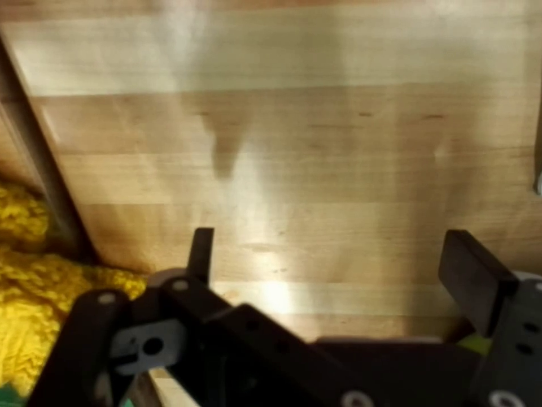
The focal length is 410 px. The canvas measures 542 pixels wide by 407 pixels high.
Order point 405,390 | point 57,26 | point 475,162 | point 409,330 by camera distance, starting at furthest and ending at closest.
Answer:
point 409,330, point 475,162, point 57,26, point 405,390

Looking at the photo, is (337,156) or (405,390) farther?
(337,156)

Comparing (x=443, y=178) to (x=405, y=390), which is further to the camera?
(x=443, y=178)

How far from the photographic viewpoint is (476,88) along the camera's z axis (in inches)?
5.67

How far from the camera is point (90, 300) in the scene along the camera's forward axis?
0.342 feet

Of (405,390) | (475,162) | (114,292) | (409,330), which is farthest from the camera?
(409,330)

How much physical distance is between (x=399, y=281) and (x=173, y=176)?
0.403 ft

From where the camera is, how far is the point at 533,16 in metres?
0.129

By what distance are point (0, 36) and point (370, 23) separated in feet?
0.403

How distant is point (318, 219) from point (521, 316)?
3.81 inches

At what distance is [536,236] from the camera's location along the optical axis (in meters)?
0.186

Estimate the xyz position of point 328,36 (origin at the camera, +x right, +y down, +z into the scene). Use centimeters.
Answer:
(1.8, -5.4, 13.4)

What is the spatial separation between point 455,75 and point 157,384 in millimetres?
266

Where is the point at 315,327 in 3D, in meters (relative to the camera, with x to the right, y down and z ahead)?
(0.026, 0.071, 0.239)

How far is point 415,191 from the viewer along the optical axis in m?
0.173

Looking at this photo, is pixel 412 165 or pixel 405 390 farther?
pixel 412 165

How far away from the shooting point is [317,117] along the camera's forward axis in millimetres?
153

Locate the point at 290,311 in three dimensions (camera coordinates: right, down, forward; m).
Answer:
(0.011, 0.060, 0.230)

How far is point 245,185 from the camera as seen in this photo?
17.4 centimetres

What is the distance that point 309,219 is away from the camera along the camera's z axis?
0.185 m

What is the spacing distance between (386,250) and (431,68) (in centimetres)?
8.8

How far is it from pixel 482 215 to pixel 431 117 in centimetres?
5.6

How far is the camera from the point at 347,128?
15.5cm
